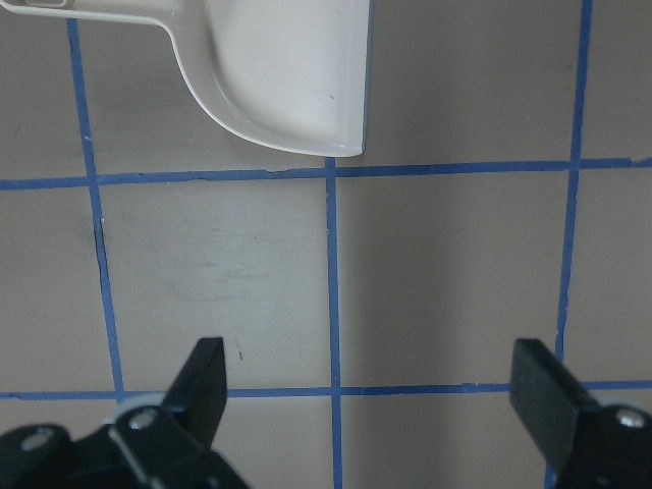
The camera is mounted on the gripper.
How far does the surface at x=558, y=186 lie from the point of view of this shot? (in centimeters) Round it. about 47 cm
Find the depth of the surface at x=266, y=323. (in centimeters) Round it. about 49 cm
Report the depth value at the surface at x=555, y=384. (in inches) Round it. about 5 in
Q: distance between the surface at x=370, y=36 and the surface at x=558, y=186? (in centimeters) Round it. about 24 cm
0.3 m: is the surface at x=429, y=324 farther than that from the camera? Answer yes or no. yes
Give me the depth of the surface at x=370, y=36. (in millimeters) about 451 mm
